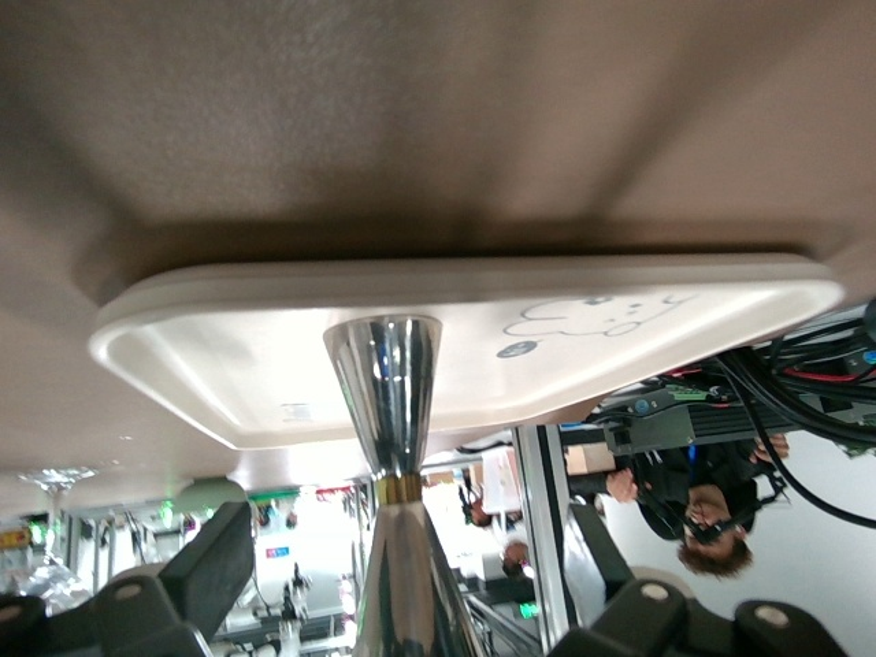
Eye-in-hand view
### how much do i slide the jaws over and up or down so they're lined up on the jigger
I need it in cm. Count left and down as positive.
[-0.2, 1.1]

